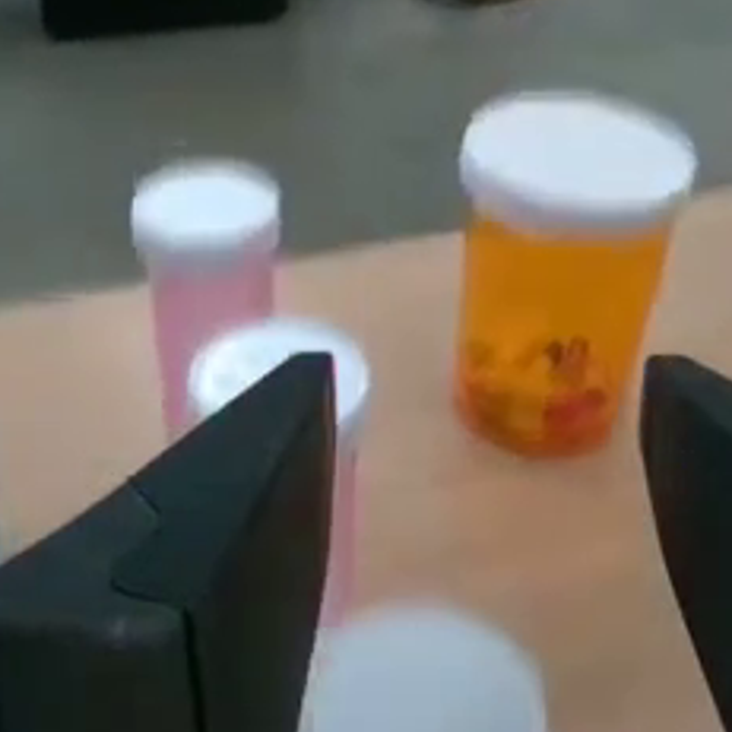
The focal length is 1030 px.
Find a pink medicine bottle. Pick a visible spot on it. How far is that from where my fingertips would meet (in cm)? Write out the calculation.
Where the fingertips would meet: at (494, 398), depth ~ 11.0 cm
Pink medicine bottle: at (204, 210), depth ~ 18.5 cm
Ahead = object depth - fingertip depth = 18.5 - 11.0 = 7.5 cm
Right of the fingertips ~ -4.5 cm
Down from the fingertips ~ -2.0 cm
Total distance = sqrt(ahead**2 + right**2 + down**2) = sqrt(7.5**2 + (-4.5)**2 + (-2.0)**2) = 9.0 cm
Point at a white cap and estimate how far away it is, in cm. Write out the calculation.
Location: (575, 163)
Opposite edges: (461, 161), (695, 161)
Size in the image = 695 - 461 = 234 px
Physical size ~ 4.6 cm
Depth = focal length * physical size / size in the image = 1030 * 4.6 / 234 = 20.2 cm
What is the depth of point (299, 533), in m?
0.085
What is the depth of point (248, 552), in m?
0.069
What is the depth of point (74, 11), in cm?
244.1
